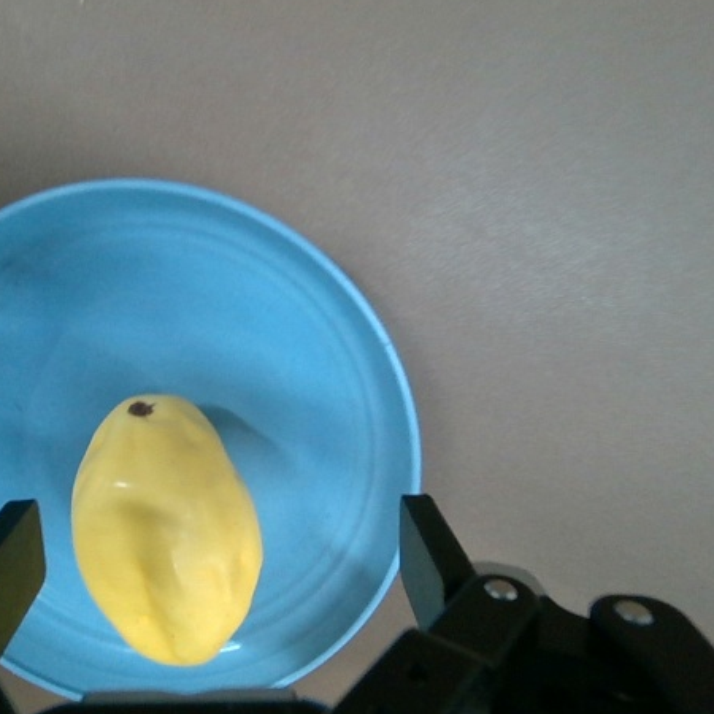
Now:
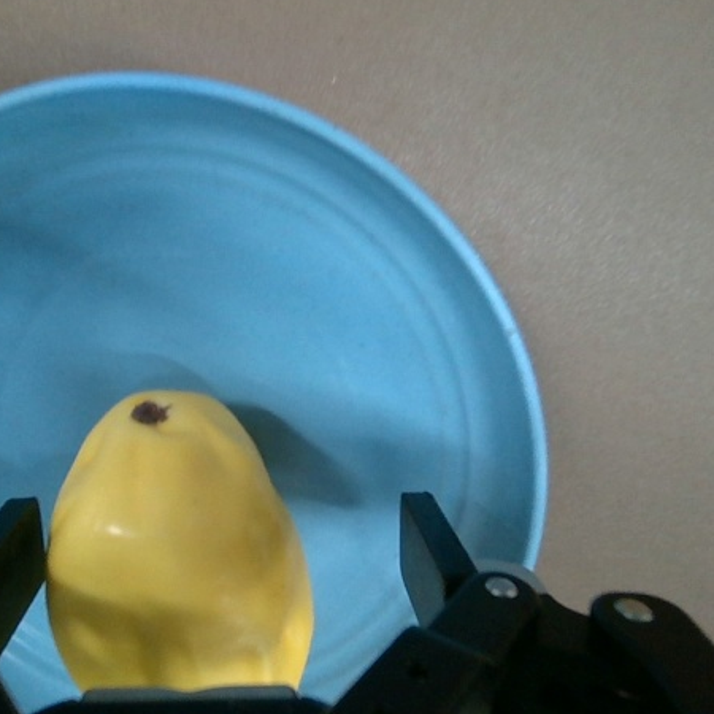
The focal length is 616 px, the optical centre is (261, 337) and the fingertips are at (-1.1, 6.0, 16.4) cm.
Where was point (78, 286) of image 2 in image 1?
[86, 321]
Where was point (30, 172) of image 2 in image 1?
[50, 244]
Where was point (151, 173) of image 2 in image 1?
[137, 242]
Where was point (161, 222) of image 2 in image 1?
[145, 275]
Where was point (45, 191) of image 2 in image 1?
[60, 256]
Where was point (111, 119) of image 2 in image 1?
[108, 208]
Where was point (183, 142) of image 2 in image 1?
[159, 220]
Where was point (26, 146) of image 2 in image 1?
[47, 227]
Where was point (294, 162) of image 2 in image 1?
[238, 232]
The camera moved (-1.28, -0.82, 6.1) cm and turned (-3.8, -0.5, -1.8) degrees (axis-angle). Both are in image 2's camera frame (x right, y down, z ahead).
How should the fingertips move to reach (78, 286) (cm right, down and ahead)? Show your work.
In image 1: (86, 321)
Lens distortion: small
Without the rotation = (86, 321) rotated by (3.8, 0.5, 1.8) degrees = (92, 275)
Shift in x = 92 − 78 = 14 px
Pixels from centre = 92 − 261 = -169 px
Depth = (focal length × move right − pixels from centre × move ahead) / shift = (616 × (-1.28) − (-169) × 6.1) / 14 = (-788.48 − (-1030.9)) / 14 = 242.42 / 14 = 17.3 cm
Right of the camera = (x − centre x) × depth / focal length = (78 − 261) × 17.3 / 616 = -5.1 cm
Down from the camera = (y − centre y) × depth / focal length = (286 − 337) × 17.3 / 616 = -1.4 cm
Offset = (right, down, depth) − fingertips = (-5.1, -1.4, 17.3) − (-1.1, 6.0, 16.4) = (-4.0, -7.4, 0.9) cm
Would the fingertips close on that exact spot? no
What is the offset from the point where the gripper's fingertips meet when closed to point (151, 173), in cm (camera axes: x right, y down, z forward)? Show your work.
In image 1: (137, 242)
Lens distortion: small
Without the rotation = (137, 242) rotated by (3.8, 0.5, 1.8) degrees = (145, 196)
Shift in y = 196 − 173 = 23 px
Pixels from centre = 196 − 337 = -141 px
Depth = (focal length × move down − pixels from centre × move ahead) / shift = (616 × (-0.82) − (-141) × 6.1) / 23 = (-505.12 − (-860.1)) / 23 = 354.98 / 23 = 15.4 cm
Right of the camera = (x − centre x) × depth / focal length = (151 − 261) × 15.4 / 616 = -2.8 cm
Down from the camera = (y − centre y) × depth / focal length = (173 − 337) × 15.4 / 616 = -4.1 cm
Offset = (right, down, depth) − fingertips = (-2.8, -4.1, 15.4) − (-1.1, 6.0, 16.4) = (-1.7, -10.1, -1.0) cm
Would the fingertips close on that exact spot? no
